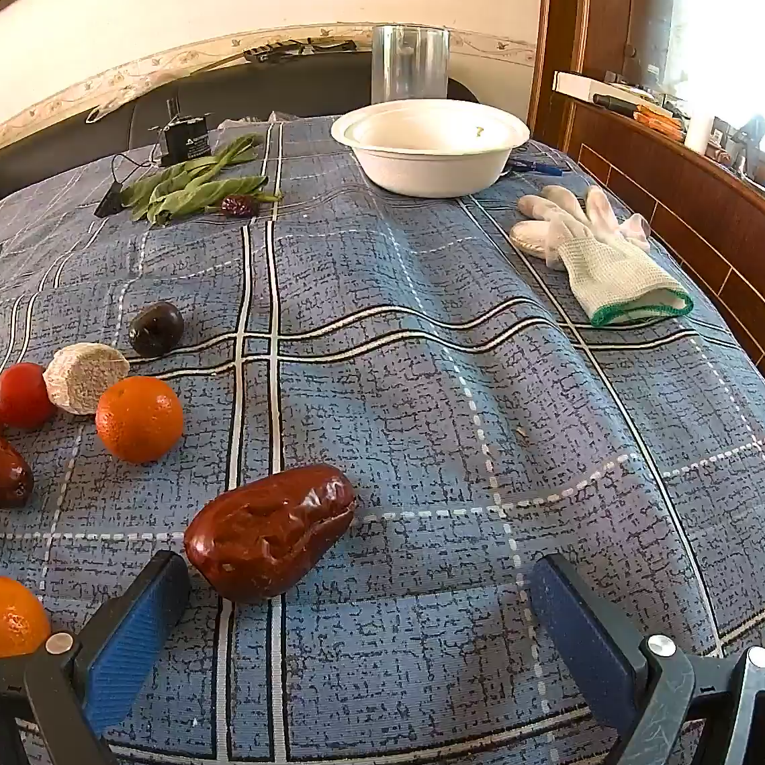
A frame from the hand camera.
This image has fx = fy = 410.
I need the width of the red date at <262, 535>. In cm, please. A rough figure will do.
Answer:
3 centimetres
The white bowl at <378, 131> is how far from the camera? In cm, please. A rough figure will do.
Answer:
28 centimetres
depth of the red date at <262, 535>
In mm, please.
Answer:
94 millimetres
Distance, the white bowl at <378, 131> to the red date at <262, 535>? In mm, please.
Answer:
335 millimetres
